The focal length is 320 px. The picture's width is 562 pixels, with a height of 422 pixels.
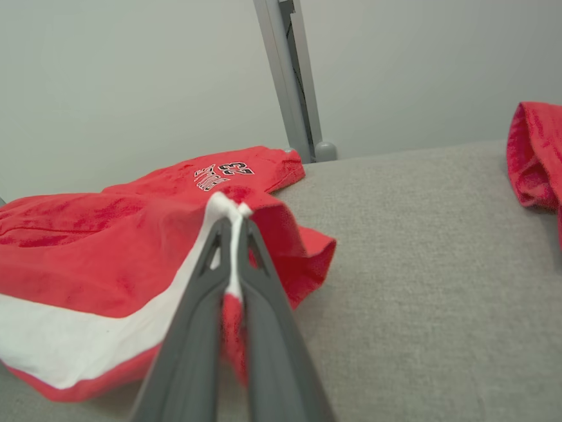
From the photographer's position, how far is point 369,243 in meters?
0.218

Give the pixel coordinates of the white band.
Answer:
(84, 330)

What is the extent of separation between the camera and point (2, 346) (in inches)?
5.14

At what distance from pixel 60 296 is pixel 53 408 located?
0.238ft

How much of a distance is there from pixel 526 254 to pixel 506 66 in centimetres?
42.5

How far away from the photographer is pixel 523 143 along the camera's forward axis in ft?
0.798

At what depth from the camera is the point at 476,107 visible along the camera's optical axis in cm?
53.5

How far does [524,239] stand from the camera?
0.198m

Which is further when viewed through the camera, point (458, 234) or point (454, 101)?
point (454, 101)

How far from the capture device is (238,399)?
150 mm

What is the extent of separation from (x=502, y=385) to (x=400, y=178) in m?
0.171

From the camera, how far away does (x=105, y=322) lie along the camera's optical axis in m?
0.145

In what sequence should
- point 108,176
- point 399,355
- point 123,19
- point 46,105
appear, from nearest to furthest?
point 399,355, point 123,19, point 46,105, point 108,176

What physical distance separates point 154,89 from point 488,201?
1.902ft

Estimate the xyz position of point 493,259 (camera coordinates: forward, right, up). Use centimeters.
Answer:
(19.0, 11.7, -2.7)

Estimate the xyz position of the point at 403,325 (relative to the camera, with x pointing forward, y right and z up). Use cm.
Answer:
(16.8, 6.1, -5.7)

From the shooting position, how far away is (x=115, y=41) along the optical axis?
1.789 ft
